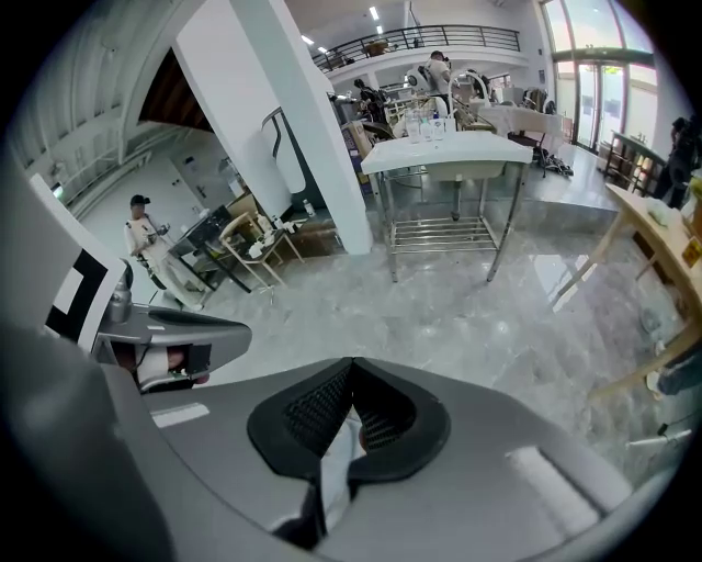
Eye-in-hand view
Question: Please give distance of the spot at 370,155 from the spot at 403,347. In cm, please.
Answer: 103.0 cm

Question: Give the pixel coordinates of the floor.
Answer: 462,319

